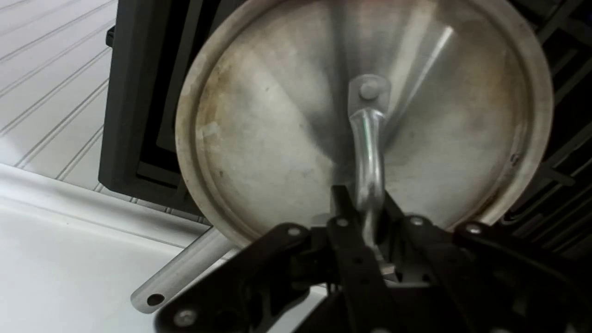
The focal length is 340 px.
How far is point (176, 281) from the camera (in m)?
0.253
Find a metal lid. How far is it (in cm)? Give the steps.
Pixel: (266, 144)
Edge pixels: (175, 129), (551, 95)
Size in the image = √((551 - 175)² + (129 - 95)²) = 378 px
Actual size ≈ 17.8 cm
Distance from the camera = focal length · actual size / size in the image = 340 · 17.8 / 378 = 16.0 cm
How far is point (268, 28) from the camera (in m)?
0.153
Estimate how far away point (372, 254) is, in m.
0.100
